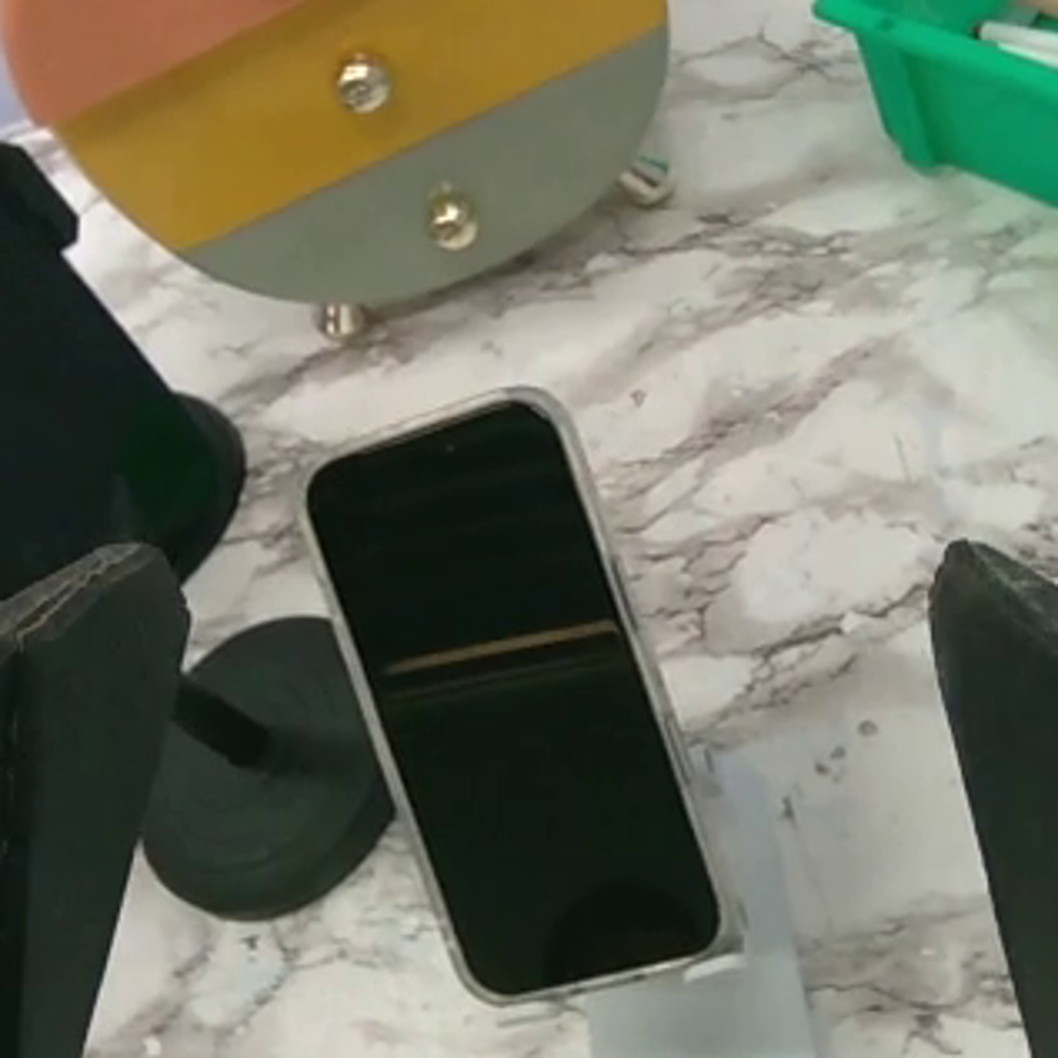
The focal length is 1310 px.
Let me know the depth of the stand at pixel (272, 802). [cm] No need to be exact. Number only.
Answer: 46
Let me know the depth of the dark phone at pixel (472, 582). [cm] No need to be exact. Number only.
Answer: 33
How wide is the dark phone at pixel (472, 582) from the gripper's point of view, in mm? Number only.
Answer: 70
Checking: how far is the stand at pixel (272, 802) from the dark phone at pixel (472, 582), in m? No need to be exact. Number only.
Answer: 0.18
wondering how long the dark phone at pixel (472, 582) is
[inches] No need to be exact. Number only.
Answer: 6
